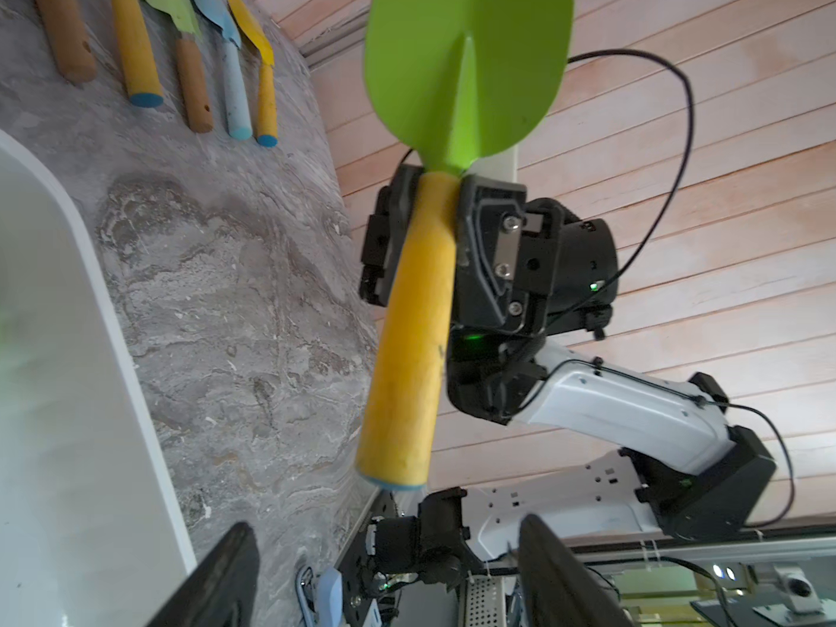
Relative move from jaws to the green blade seen at 469,50, in mm? Answer in JSON. Positive means right and down and forward.
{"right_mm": 29, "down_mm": -101, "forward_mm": 103}
